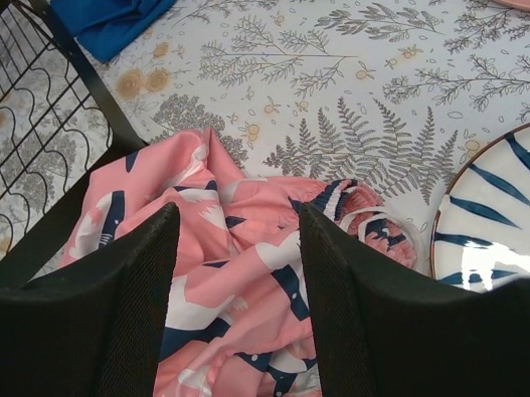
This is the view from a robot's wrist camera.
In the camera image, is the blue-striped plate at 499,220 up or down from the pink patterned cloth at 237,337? up
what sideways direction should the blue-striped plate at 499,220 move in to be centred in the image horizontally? left
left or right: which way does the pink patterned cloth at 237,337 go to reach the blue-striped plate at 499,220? right
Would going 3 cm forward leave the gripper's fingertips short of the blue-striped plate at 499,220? yep
